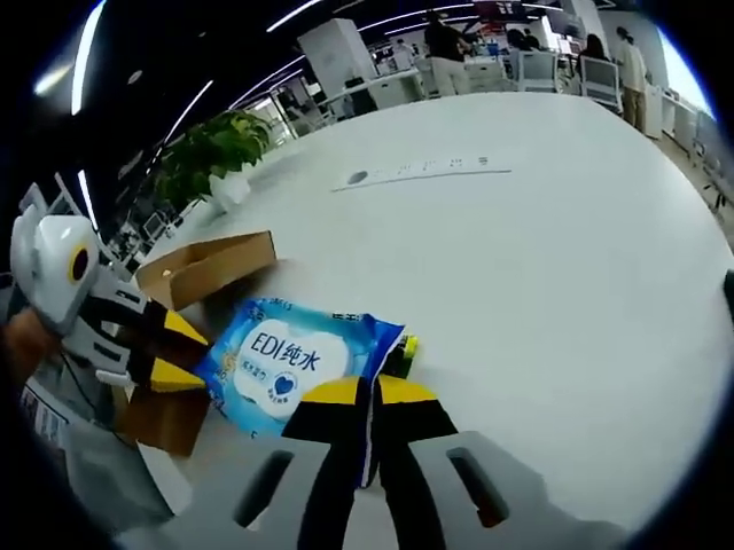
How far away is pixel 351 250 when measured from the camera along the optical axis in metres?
0.274

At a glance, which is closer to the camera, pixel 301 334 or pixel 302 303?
pixel 301 334

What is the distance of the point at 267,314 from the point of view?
0.655 ft

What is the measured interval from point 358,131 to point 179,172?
20.68 inches

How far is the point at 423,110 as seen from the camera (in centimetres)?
58.8

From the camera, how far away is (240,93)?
426.6 cm

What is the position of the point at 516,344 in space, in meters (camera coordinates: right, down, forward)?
(0.105, 0.052, 0.142)

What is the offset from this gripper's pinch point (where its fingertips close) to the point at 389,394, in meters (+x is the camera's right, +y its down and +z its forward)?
(-0.003, -0.004, -0.038)

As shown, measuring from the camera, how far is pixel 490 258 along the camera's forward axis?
19.7 centimetres

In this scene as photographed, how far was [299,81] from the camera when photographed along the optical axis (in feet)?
14.296

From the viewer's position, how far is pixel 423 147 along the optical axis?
39.6 cm

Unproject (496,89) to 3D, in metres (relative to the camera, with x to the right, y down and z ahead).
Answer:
(1.324, -1.876, 1.713)

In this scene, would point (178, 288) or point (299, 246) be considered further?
point (299, 246)

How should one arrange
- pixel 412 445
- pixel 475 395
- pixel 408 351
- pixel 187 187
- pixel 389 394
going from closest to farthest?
pixel 412 445, pixel 389 394, pixel 475 395, pixel 408 351, pixel 187 187

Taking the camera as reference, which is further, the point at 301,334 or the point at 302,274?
the point at 302,274

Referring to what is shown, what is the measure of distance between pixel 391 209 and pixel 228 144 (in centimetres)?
47.8

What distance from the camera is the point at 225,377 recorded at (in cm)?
16.4

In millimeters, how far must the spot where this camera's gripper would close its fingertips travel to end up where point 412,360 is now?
41

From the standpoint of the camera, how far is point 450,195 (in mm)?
275

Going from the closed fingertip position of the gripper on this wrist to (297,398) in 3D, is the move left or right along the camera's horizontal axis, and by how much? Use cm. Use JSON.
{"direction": "left", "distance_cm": 5.5}

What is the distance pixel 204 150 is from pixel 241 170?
13.0cm

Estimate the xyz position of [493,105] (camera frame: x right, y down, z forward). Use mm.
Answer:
(332, -437, 465)

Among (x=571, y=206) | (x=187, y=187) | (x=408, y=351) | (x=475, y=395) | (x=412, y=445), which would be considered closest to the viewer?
(x=412, y=445)

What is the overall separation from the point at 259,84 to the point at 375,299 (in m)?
6.815

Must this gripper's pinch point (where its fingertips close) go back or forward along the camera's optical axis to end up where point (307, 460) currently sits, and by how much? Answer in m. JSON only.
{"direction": "back", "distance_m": 0.078}

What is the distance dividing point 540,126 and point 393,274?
0.442 metres

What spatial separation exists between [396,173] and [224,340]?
331 mm
